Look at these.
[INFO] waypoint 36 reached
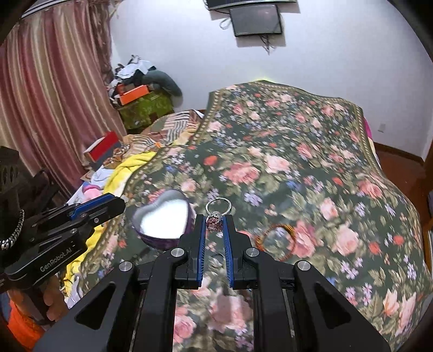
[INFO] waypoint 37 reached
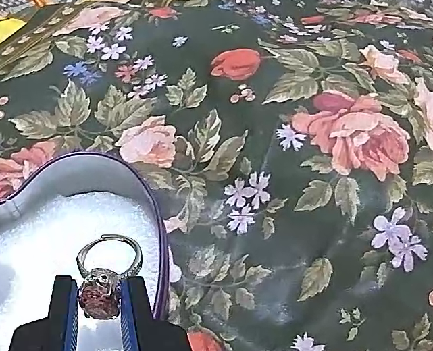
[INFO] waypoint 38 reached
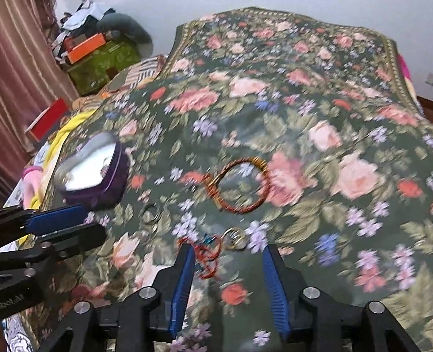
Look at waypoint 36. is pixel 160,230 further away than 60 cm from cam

No.

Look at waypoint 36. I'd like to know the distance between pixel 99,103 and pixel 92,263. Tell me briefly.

About 177.7 cm apart.

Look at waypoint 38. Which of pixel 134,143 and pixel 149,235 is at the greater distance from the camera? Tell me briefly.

Pixel 134,143, it's more distant.

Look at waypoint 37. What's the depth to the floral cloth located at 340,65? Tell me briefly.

Approximately 23.4 cm.

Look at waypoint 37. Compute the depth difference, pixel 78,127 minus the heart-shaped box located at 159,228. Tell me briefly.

Close to 7.5 cm.

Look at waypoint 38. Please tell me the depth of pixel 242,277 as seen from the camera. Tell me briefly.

It's roughly 15.0 cm from the lens.

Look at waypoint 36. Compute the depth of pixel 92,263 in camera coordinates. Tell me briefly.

I'd say 25.7 cm.

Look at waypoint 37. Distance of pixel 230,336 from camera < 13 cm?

No.

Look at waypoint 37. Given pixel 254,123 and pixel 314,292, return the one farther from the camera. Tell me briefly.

Pixel 254,123, I'd say.

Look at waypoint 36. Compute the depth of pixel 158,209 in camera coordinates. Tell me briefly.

27.7 cm from the camera.

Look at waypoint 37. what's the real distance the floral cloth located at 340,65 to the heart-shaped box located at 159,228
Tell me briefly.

The distance is about 15.2 cm.

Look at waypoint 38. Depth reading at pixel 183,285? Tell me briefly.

The camera is 8.2 cm from pixel 183,285.

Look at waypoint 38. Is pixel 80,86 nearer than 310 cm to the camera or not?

Yes.

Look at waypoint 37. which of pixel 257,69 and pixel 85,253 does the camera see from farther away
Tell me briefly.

Pixel 257,69, by depth.

